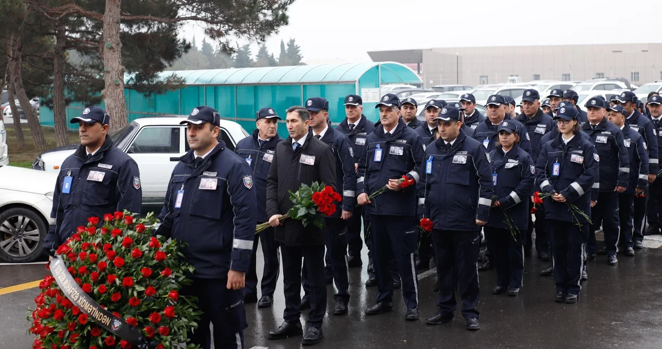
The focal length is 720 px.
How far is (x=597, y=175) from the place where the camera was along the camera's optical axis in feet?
26.2

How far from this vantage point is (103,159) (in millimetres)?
6102

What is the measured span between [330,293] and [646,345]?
3.45m

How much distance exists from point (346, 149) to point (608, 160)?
4106 mm

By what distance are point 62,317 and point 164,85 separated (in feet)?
62.5

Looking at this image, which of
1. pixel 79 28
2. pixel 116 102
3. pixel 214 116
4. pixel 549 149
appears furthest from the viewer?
pixel 79 28

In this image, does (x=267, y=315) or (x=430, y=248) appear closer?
(x=267, y=315)

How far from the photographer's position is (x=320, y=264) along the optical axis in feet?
21.9

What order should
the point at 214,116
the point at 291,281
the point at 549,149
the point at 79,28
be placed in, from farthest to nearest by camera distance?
1. the point at 79,28
2. the point at 549,149
3. the point at 291,281
4. the point at 214,116

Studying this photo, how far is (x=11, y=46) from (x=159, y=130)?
1595 cm

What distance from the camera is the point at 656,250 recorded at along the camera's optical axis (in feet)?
34.6

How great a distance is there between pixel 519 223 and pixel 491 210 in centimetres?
37

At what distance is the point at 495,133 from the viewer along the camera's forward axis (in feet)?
29.3

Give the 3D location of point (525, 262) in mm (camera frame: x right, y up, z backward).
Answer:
(2687, -1220, -10000)

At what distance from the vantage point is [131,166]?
614 centimetres

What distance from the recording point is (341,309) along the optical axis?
24.6 ft

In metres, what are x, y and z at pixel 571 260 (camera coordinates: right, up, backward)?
(2.64, -0.95, -7.95)

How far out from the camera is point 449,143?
7.16 metres

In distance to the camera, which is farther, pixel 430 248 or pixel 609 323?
pixel 430 248

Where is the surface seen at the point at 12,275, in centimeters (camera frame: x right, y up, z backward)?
(-401, -128, -910)

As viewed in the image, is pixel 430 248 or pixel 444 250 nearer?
pixel 444 250

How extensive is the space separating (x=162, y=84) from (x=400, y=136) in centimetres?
1706

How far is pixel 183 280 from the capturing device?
508cm
